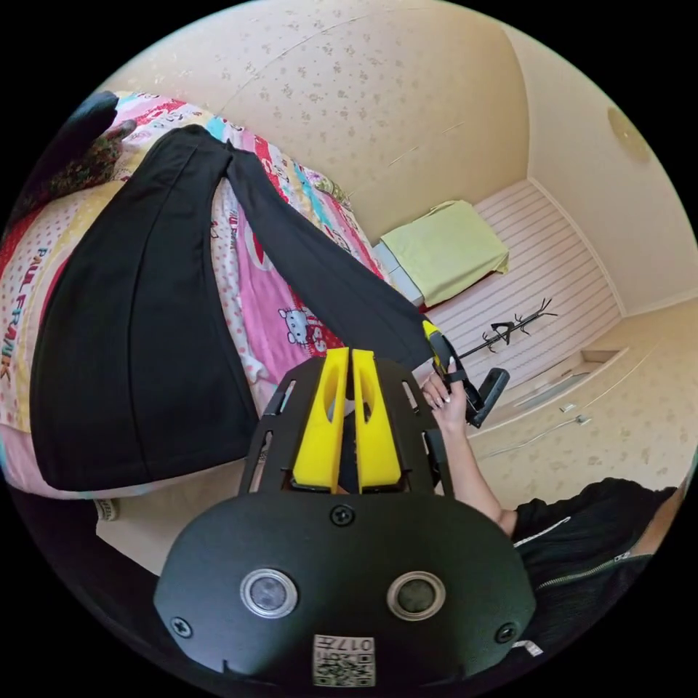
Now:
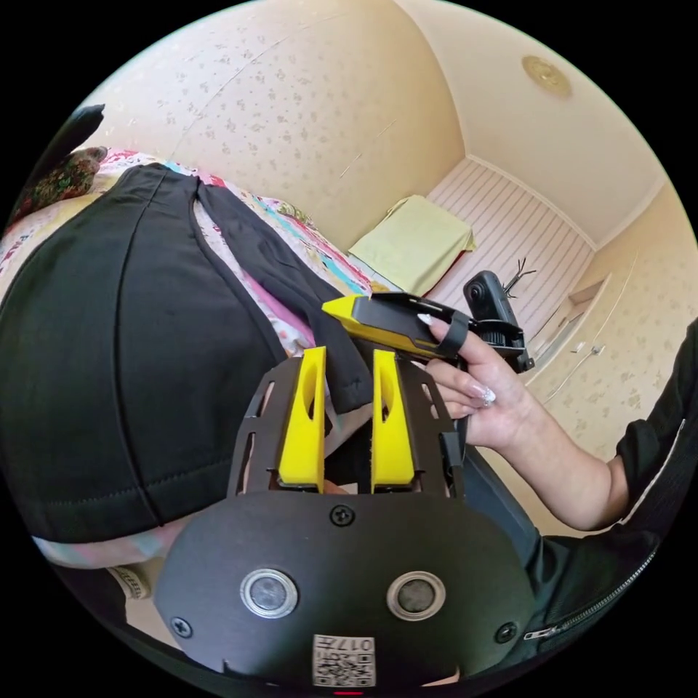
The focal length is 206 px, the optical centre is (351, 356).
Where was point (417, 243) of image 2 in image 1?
[449, 250]
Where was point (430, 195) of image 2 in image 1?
[478, 205]
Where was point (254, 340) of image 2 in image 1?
[229, 375]
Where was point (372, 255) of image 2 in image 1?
[402, 248]
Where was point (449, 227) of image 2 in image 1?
[486, 243]
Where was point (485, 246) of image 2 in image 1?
[517, 273]
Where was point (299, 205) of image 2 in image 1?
[340, 182]
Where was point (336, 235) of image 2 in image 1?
[370, 220]
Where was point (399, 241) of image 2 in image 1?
[432, 243]
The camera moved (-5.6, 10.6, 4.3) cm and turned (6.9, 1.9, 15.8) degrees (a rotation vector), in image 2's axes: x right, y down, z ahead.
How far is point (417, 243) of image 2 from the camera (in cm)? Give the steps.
Match in image 1: (449, 250)
Lens distortion: too large to triangulate
Depth by eye ≈ 197.5 cm
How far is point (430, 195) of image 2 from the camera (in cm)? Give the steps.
Match in image 1: (478, 205)
Lens distortion: too large to triangulate
Depth by eye ≈ 208.8 cm
